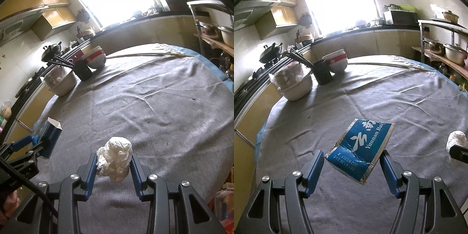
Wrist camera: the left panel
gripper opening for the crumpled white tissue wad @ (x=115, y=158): 1.4 inches
